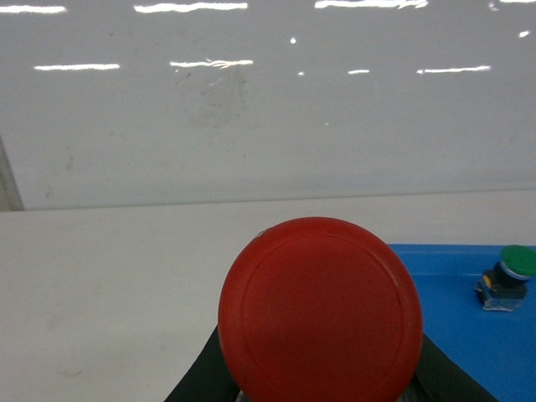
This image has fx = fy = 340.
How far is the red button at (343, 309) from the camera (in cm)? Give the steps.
Physical size ≈ 3.8 cm
Endpoints: (219, 309), (421, 309)
Apparent size = 421 - 219 = 202 px
Depth = focal length × physical size / apparent size = 340 × 3.8 / 202 = 6.4 cm
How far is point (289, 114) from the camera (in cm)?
49.0
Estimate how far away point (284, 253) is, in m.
0.066
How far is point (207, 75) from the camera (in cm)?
46.2
